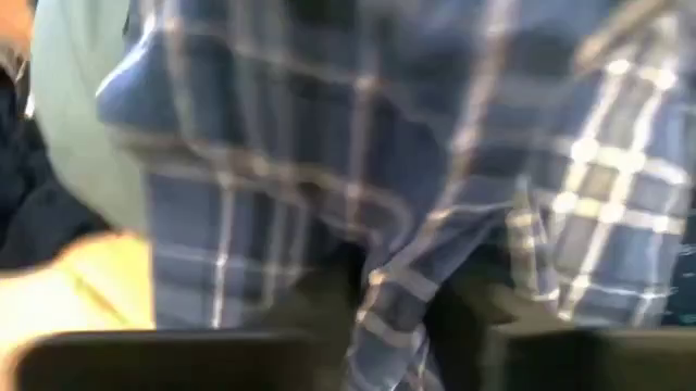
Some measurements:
> camera to the point at [90, 290] distance pls
Use cm. Leave out the unit.
27.1
> Need the closer of the point at [282, 371] and the point at [417, 287] to the camera.
point at [282, 371]
> If I'm looking through this camera, how far away is the point at [463, 301] in cm? Leave out the unit.
6.9
> I'm wondering how far the point at [417, 287] is from the point at [90, 290]. Use cm. Leave out the unit.
29.3
> From the camera, how far is the point at [100, 235] in cm? Leave out the unit.
26.4
> Is the point at [234, 323] or the point at [16, 204] the nearer one?
point at [234, 323]
> In the actual world, the point at [234, 323] is how far from the point at [100, 235] in cm? Leave out the unit.
22.2
> What is the true 3D distance from the point at [282, 371] to the point at [16, 204] in cm? Leave out the unit.
31.7
